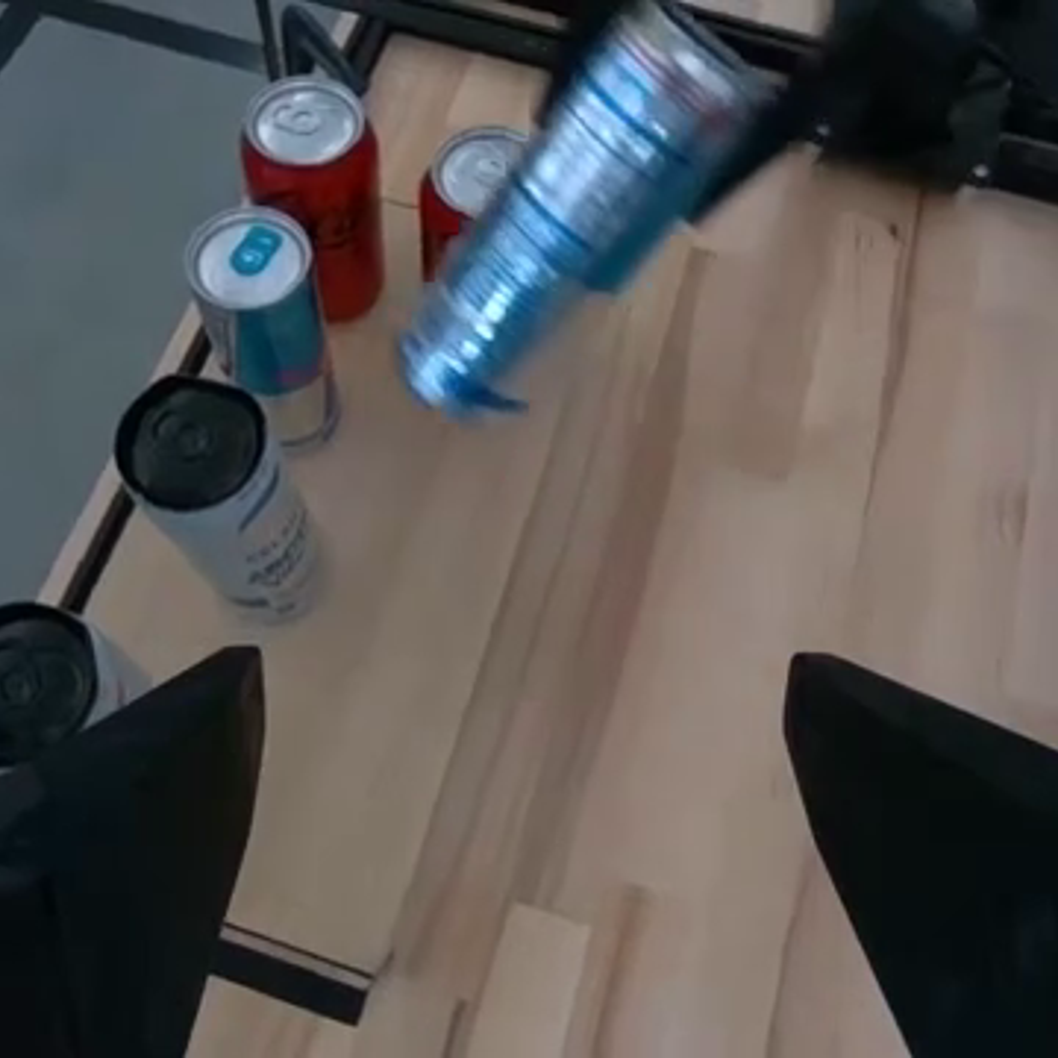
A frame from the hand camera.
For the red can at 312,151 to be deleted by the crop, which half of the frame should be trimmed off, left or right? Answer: left
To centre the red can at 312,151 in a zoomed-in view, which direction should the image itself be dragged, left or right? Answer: right
